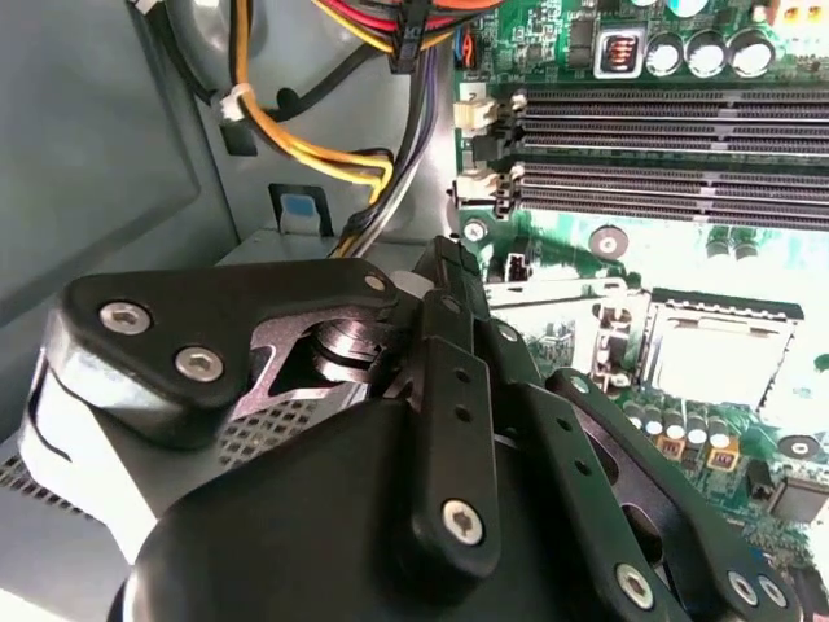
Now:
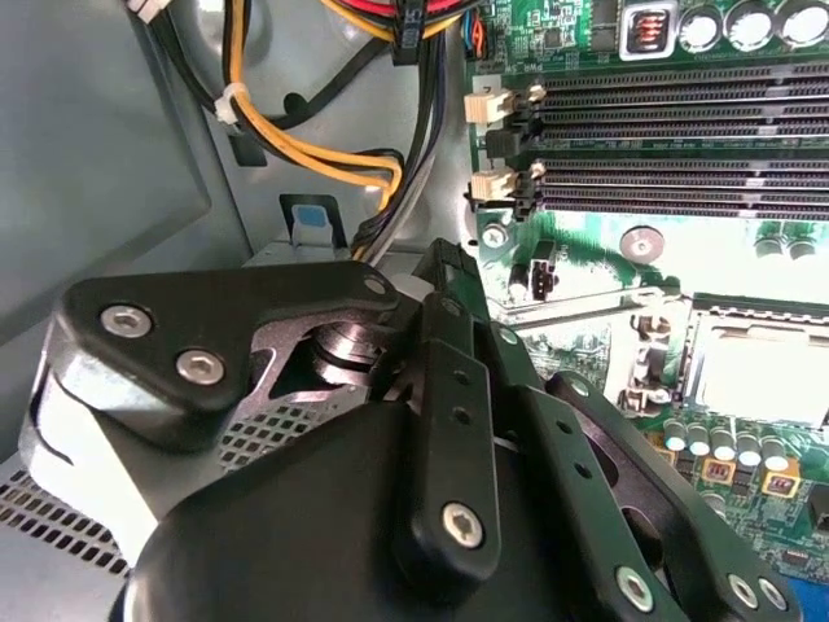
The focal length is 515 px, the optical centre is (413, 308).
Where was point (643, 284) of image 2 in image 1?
[607, 276]
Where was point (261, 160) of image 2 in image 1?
[251, 149]
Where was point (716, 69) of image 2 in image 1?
[677, 90]
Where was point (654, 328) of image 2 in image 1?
[617, 318]
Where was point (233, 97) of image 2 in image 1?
[240, 97]
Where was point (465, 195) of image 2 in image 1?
[448, 191]
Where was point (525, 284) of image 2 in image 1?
[502, 276]
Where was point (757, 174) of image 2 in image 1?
[709, 184]
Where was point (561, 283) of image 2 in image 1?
[534, 275]
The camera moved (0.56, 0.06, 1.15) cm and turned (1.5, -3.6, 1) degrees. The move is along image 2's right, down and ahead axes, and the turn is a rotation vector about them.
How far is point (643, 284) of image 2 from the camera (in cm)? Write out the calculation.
Same point in image 1: (607, 276)
Lens distortion: small
Corrected for the turn = (607, 276) rotated by (-1.5, 3.6, -1) degrees = (644, 285)
Shift in x = 644 - 643 = 1 px, too small to triangulate
Depth ≈ 15.1 cm
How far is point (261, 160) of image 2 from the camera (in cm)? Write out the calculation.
Same point in image 1: (251, 149)
Lens distortion: small
Corrected for the turn = (251, 149) rotated by (-1.5, 3.6, -1) degrees = (284, 169)
Shift in x = 284 - 261 = 23 px
Pixels from centre = 284 - 413 = -129 px
Depth = (focal length * move right - pixels from centre * move ahead) / shift = (515 * 0.56 - (-129) * 1.15) / 23 = (288.4 - (-148.35)) / 23 = 436.75 / 23 = 19.0 cm
